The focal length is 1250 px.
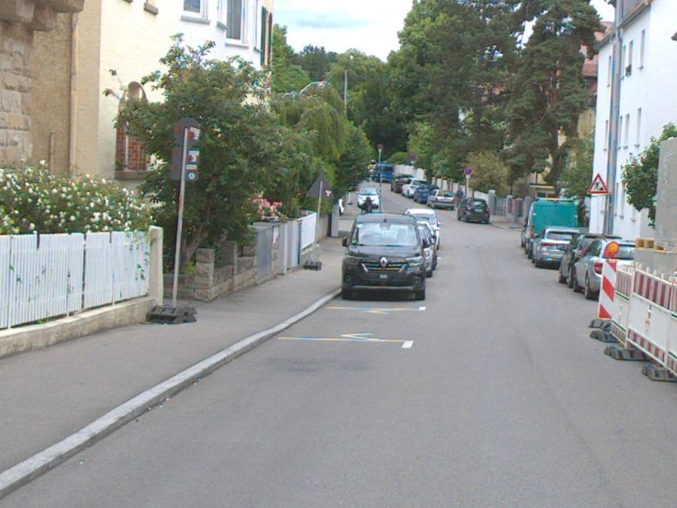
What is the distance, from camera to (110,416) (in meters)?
9.88

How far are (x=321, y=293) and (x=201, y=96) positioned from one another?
6295 mm

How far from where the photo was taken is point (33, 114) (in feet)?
62.9

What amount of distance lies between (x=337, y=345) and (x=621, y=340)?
4342 mm

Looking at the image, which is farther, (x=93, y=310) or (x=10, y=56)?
(x=10, y=56)

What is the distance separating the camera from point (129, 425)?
986 cm

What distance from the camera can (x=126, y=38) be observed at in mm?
24226

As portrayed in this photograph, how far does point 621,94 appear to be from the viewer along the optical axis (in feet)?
170

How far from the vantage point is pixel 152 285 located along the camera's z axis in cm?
1903

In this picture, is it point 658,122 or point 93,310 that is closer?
point 93,310

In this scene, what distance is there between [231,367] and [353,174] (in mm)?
43236

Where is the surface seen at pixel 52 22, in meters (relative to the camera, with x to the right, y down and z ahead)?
(-4.18, -3.24, 18.84)

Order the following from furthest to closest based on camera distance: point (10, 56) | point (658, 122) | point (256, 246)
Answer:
point (658, 122) > point (256, 246) > point (10, 56)

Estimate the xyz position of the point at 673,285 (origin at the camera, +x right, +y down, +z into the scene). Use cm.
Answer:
(383, 35, 1400)

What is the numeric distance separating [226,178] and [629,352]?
358 inches

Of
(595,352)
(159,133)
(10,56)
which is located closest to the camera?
(595,352)

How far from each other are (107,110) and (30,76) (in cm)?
417

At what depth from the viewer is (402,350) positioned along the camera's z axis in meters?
16.2

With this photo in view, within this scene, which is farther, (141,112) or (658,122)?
(658,122)

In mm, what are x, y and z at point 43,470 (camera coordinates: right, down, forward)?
(-1796, 1267, 7921)

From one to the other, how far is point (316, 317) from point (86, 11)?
6593 millimetres

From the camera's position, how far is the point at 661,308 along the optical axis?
47.6 ft

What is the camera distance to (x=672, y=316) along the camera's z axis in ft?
45.7
